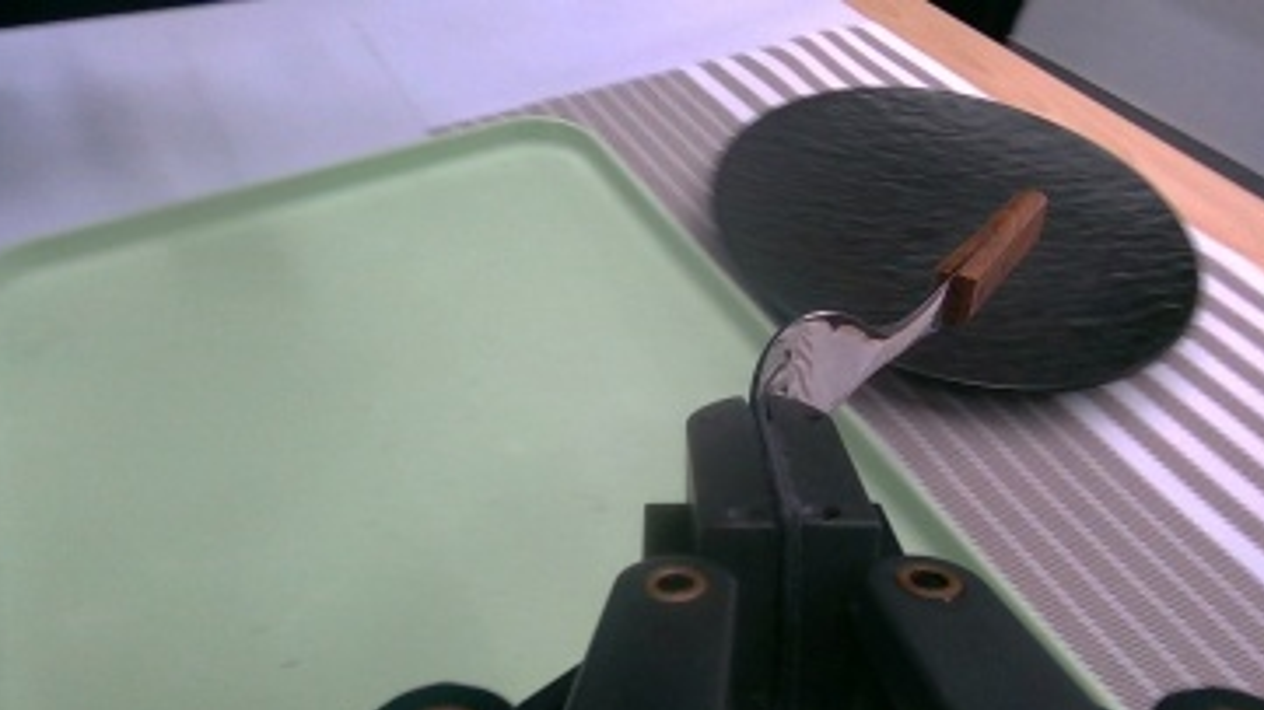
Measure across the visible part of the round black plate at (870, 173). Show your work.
Actual size ≈ 20.1 cm
Opposite edges: (721, 160), (1189, 316)
Size in the image = √((1189 − 721)² + (316 − 160)²) = 493 px
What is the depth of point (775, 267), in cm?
30.7
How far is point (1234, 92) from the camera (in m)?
1.175
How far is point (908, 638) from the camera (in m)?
0.066
